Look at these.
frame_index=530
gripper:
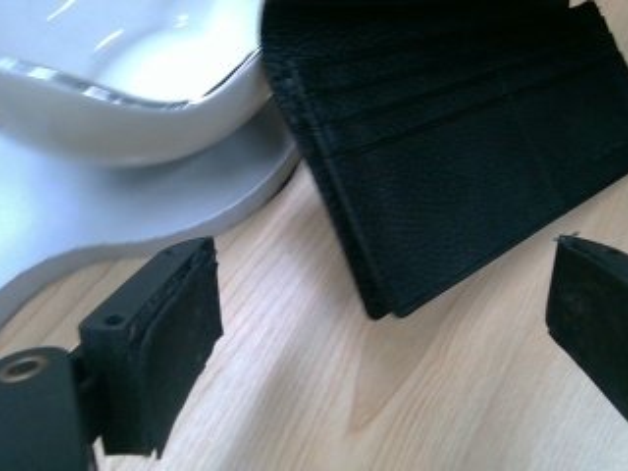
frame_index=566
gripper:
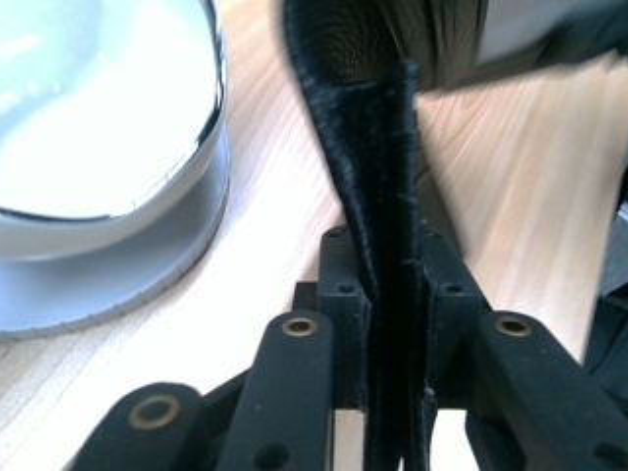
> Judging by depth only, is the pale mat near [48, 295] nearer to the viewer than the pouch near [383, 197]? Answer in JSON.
{"estimate": false}
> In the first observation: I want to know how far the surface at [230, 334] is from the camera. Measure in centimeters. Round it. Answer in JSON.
{"estimate_cm": 17}
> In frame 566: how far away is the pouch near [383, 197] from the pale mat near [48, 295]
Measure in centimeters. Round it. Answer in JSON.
{"estimate_cm": 15}
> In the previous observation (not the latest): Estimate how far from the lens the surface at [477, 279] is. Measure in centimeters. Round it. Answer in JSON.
{"estimate_cm": 18}
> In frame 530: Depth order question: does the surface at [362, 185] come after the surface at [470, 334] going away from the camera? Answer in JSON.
{"estimate": false}
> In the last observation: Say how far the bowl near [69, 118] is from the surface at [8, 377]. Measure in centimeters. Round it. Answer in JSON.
{"estimate_cm": 12}
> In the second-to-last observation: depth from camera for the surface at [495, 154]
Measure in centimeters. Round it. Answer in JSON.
{"estimate_cm": 17}
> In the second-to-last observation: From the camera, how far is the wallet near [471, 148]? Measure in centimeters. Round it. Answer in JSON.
{"estimate_cm": 16}
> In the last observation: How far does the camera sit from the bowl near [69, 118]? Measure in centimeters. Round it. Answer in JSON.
{"estimate_cm": 21}
